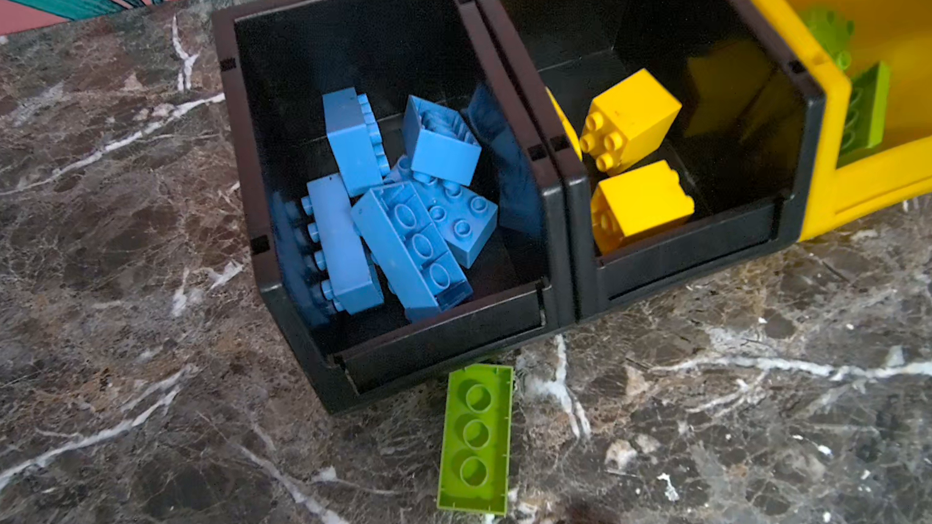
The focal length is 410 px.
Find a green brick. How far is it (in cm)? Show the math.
Location: (478, 418)
Endpoints: (443, 436), (510, 440)
Size in the image = √((510 - 443)² + (440 - 436)²) = 67 px
Physical size ≈ 3.2 cm
Distance = focal length · physical size / size in the image = 410 · 3.2 / 67 = 19.6 cm
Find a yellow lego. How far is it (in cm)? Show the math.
Location: (636, 108)
Endpoints: (602, 94), (653, 151)
Size in the image = √((653 - 602)² + (151 - 94)²) = 76 px
Physical size ≈ 4.3 cm
Distance = focal length · physical size / size in the image = 410 · 4.3 / 76 = 23.2 cm
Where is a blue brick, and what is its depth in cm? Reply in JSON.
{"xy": [408, 247], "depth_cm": 19.9}
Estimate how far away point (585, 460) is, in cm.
20.3
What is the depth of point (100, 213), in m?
0.254
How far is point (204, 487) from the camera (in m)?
0.203
